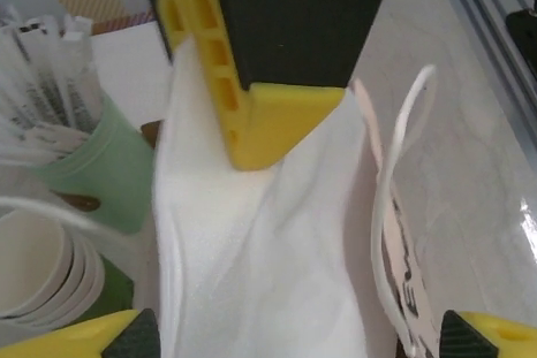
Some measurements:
How big is the gap between the gripper tips and the cup at 15,267 (meters)? A rough figure will do. Digits only. -> 0.35
